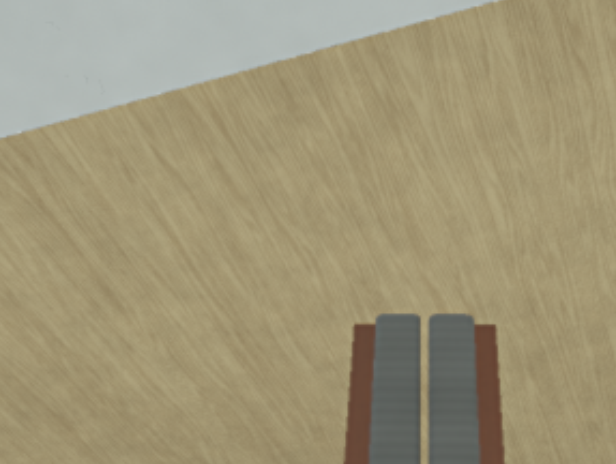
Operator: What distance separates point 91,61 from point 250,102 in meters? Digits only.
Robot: 0.83
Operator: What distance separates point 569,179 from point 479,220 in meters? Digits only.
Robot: 0.14
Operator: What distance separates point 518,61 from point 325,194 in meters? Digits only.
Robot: 0.33
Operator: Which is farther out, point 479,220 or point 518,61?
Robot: point 479,220
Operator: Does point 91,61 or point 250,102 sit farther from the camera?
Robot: point 250,102
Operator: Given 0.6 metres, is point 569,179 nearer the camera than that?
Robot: no
